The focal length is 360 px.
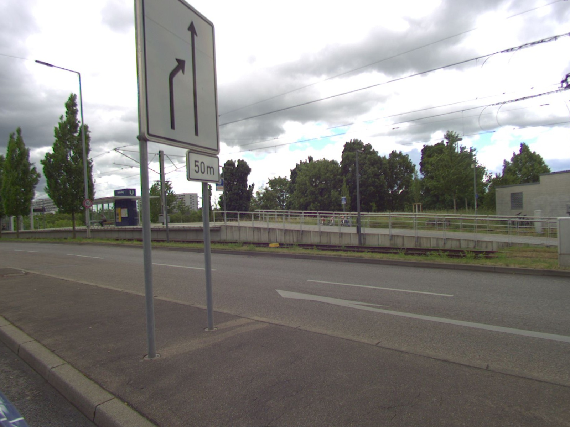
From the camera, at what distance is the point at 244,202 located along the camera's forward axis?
56.8 meters

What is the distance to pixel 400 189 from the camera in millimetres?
46181

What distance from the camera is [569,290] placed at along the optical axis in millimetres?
6827

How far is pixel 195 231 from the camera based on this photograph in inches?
1004

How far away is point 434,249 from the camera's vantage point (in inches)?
589

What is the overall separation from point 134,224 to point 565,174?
115ft

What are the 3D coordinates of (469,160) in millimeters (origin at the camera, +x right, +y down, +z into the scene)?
(15305, -4306, 30238)

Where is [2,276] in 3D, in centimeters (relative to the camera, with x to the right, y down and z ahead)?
(-713, 155, 867)

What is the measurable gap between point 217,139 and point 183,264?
7833mm

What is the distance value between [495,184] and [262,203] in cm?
2492

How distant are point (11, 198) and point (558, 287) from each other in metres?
37.9

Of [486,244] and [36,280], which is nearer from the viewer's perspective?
[36,280]

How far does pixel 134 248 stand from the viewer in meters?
17.9

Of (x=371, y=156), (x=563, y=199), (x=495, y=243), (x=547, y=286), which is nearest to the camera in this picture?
(x=547, y=286)

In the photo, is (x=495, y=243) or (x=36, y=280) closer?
(x=36, y=280)

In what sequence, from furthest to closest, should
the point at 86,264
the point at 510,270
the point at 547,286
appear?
the point at 86,264 > the point at 510,270 > the point at 547,286

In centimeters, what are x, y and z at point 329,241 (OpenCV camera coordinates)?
(237, 144, 1923)

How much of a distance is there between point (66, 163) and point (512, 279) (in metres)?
26.6

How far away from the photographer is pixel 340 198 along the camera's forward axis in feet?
129

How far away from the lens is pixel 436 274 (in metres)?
8.73

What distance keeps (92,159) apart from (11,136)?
38.5 ft

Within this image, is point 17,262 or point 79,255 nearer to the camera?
point 17,262

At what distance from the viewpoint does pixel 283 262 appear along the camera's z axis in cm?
1138
